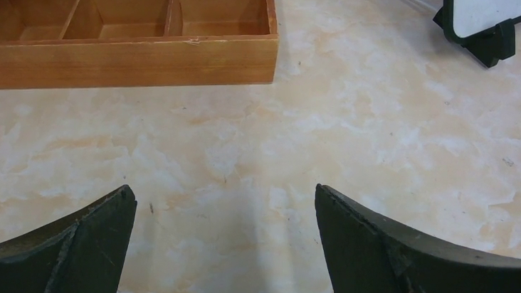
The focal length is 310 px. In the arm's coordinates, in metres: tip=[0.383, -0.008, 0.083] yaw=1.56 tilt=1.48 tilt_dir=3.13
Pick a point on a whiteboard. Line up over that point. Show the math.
Whiteboard: pixel (486, 3)
Spot straight below the gripper: (229, 239)
Offset right in the picture ≈ 0.218 m
Offset up in the picture ≈ 0.178 m
Picture right, in the arm's axes = (cos(yaw), sin(yaw)) = (cos(1.56), sin(1.56)) = (0.011, 1.000)
Picture up, in the arm's axes = (-sin(yaw), cos(yaw)) = (-1.000, 0.011)
Move = offset right × picture right + offset up × picture up = 0.218 × (0.011, 1.000) + 0.178 × (-1.000, 0.011) = (-0.176, 0.220) m
Target = tip + move = (0.383, -0.008) + (-0.176, 0.220) = (0.207, 0.212) m
Length of the move = √((-0.176)² + 0.220²) = 0.282 m
Lined up before the move (within 0.02 m)? 0.282 ≥ 0.02, so no
